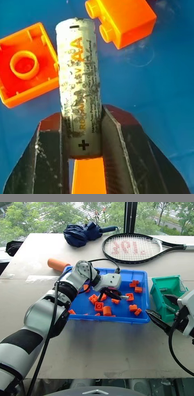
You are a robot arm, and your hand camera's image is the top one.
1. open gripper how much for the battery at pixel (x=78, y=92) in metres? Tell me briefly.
0.014 meters wide.
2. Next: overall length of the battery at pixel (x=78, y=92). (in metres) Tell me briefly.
0.048 meters, roughly.
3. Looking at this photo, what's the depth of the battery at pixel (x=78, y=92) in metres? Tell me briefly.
Around 0.094 meters.
